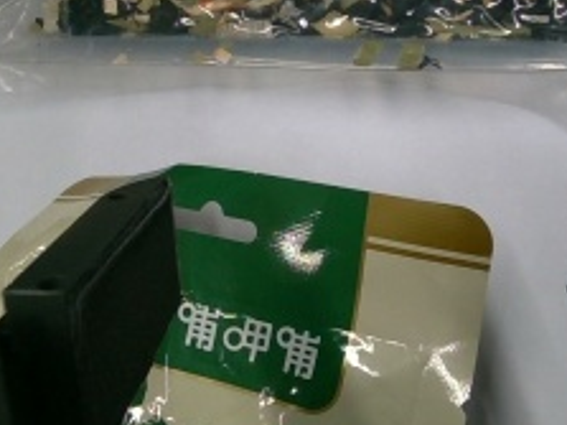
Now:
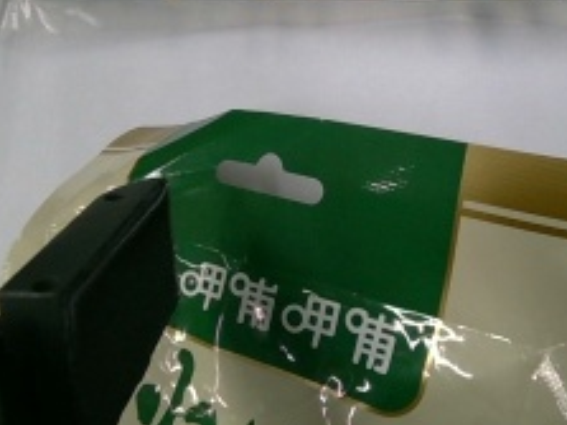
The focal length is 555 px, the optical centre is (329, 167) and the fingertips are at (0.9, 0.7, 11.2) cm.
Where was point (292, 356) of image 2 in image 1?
[232, 370]
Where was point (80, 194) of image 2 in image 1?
[39, 237]
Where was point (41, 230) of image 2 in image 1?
[2, 272]
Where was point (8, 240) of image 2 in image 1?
out of view
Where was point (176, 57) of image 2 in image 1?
[122, 114]
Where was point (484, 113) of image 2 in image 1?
[388, 163]
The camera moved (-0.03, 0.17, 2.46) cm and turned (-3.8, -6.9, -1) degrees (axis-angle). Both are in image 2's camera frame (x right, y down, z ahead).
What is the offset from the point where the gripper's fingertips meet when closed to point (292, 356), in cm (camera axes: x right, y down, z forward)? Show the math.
Match in image 1: (232, 370)
Lens distortion: small
Without the rotation = (232, 370) rotated by (3.8, 6.9, 1) degrees = (298, 326)
Disparity in y = 326 - 356 = -30 px
Pixels from centre = 326 - 167 = 159 px
Depth = (focal length * move down - pixels from centre * move ahead) / disparity = (555 * 0.17 - 159 * 2.46) / (-30) = (94.35 - 391.14) / (-30) = -296.79 / (-30) = 9.9 cm
Right of the camera = (x - centre x) * depth / focal length = (292 - 329) * 9.9 / 555 = -0.7 cm
Down from the camera = (y - centre y) * depth / focal length = (356 - 167) * 9.9 / 555 = 3.4 cm
From the fingertips = (right, down, depth) - fingertips = (-0.7, 3.4, 9.9) - (0.9, 0.7, 11.2) = (-1.6, 2.7, -1.3) cm
If I closed now, would that point be between the fingertips? no
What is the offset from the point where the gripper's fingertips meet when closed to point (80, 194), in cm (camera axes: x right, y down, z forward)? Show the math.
Match in image 1: (39, 237)
Lens distortion: small
Without the rotation = (39, 237) rotated by (3.8, 6.9, 1) degrees = (120, 193)
Disparity in x = 120 - 80 = 40 px
Pixels from centre = 120 - 329 = -209 px
Depth = (focal length * move right - pixels from centre * move ahead) / disparity = (555 * (-0.03) - (-209) * 2.46) / 40 = (-16.65 - (-514.14)) / 40 = 497.49 / 40 = 12.4 cm
Right of the camera = (x - centre x) * depth / focal length = (80 - 329) * 12.4 / 555 = -5.6 cm
Down from the camera = (y - centre y) * depth / focal length = (194 - 167) * 12.4 / 555 = 0.6 cm
From the fingertips = (right, down, depth) - fingertips = (-5.6, 0.6, 12.4) - (0.9, 0.7, 11.2) = (-6.5, -0.1, 1.2) cm
If I closed now, would that point be between the fingertips? no
